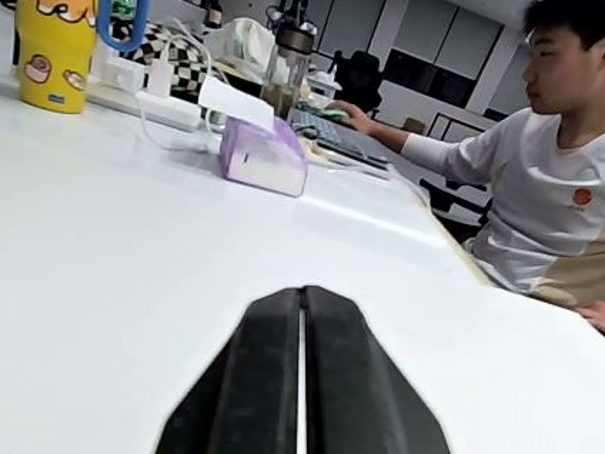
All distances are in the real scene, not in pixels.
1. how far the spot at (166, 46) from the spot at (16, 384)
Roughly 65.6 cm.
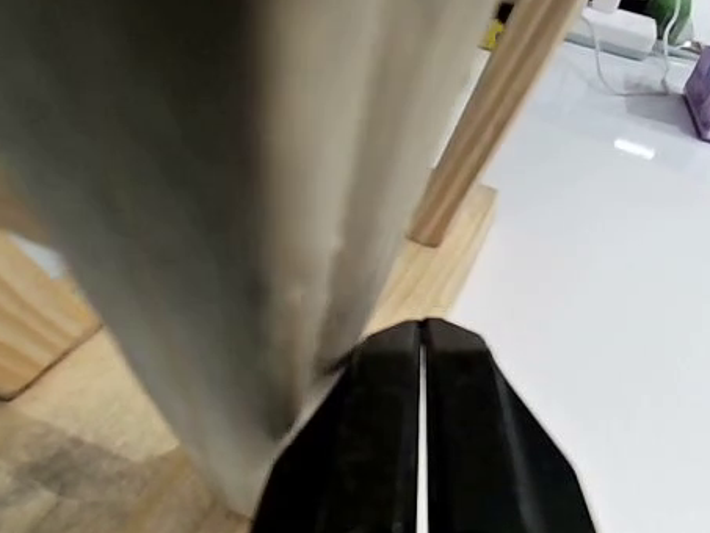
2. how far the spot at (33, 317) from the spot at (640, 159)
Roughly 39.8 cm.
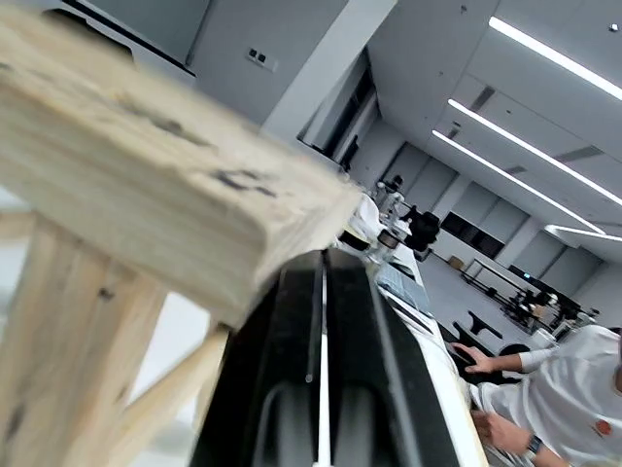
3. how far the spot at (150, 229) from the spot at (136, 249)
Roughly 0.7 cm.
